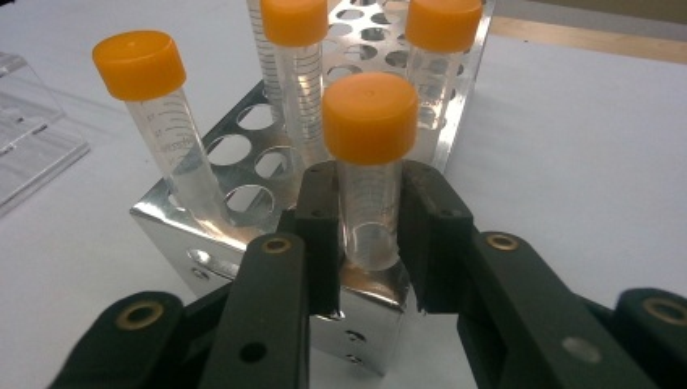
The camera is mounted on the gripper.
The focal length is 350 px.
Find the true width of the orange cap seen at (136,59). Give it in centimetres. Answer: Side to side, the width of the orange cap seen at (136,59) is about 2.0 centimetres.
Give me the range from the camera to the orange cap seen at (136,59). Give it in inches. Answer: From the lens, the orange cap seen at (136,59) is about 3.5 inches away.
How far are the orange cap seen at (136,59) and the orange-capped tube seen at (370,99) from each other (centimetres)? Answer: The 3D distance between the orange cap seen at (136,59) and the orange-capped tube seen at (370,99) comes to 6.4 centimetres.
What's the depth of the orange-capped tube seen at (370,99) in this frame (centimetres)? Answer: In camera coordinates, the orange-capped tube seen at (370,99) has a depth of 6.6 centimetres.
